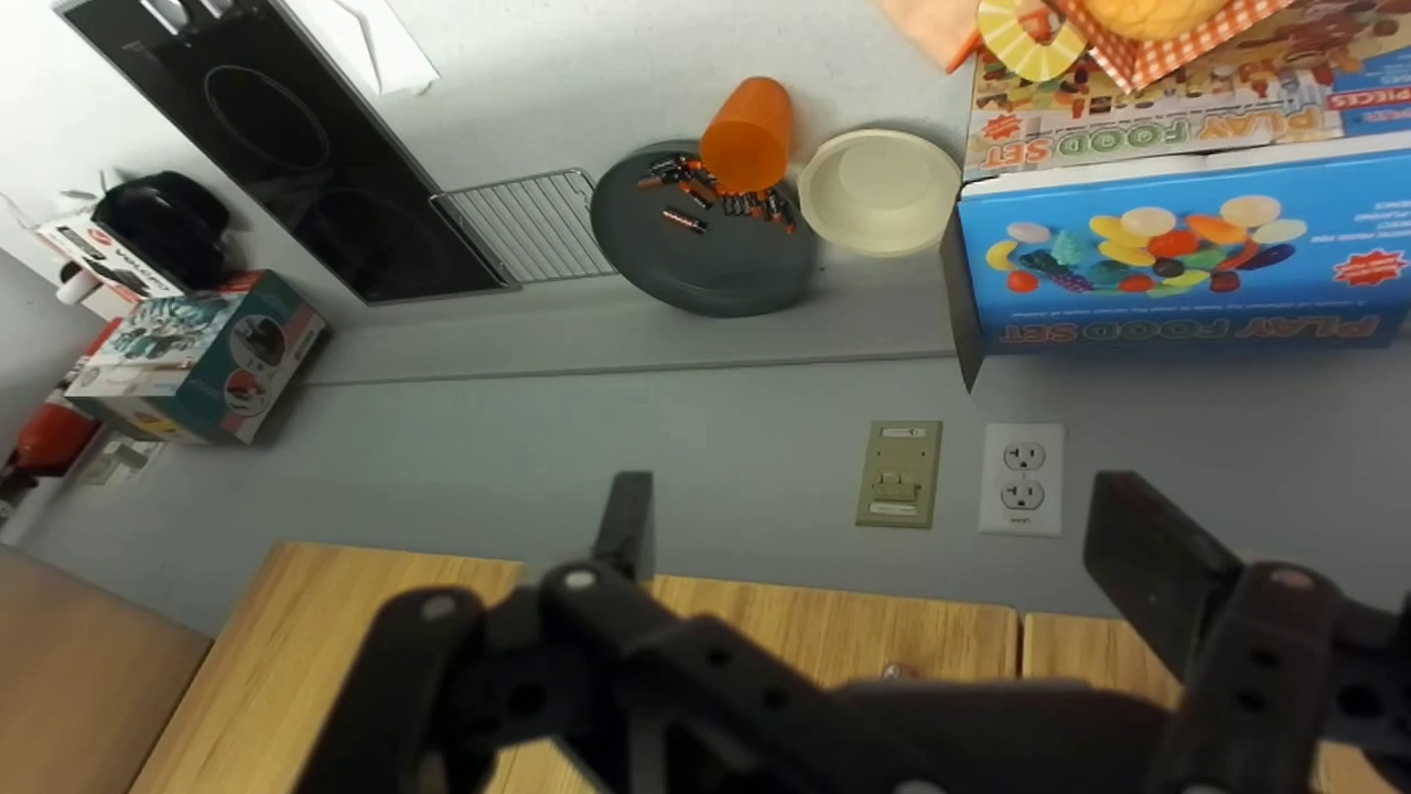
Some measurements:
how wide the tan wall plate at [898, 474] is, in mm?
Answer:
Roughly 70 millimeters.
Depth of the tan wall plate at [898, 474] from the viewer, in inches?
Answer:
Its depth is about 30.4 inches.
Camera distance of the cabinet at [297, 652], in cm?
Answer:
The camera is 46.8 centimeters from the cabinet at [297, 652].
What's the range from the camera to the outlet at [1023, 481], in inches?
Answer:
It's about 28.3 inches away.
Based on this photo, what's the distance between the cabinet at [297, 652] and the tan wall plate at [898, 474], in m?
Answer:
Looks like 0.525 meters.
